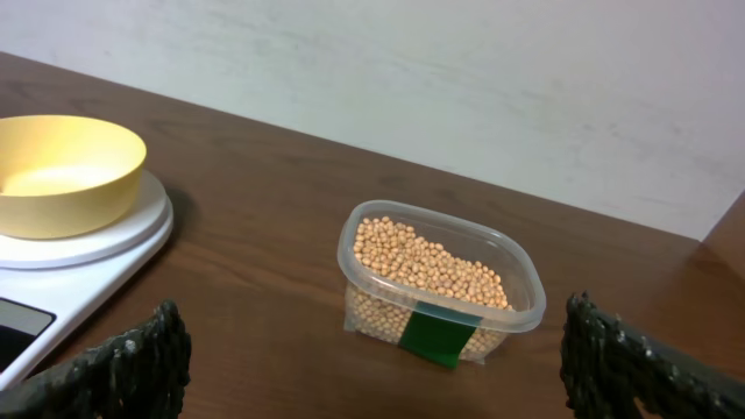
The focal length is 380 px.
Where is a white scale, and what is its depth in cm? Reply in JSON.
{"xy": [63, 274], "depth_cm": 25.8}
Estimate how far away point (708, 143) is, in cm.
55.6
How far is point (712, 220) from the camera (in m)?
0.613
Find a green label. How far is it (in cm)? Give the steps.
Location: (435, 336)
Edges: (409, 318), (465, 343)
Size in pixels = √((465 - 409)² + (343 - 318)²) = 61 px
Real size ≈ 4.5 cm
Distance from the camera = focal length × real size / size in pixels = 380 × 4.5 / 61 = 28.0 cm
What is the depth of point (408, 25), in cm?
52.1
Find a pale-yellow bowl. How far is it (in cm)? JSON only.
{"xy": [71, 156], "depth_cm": 30.8}
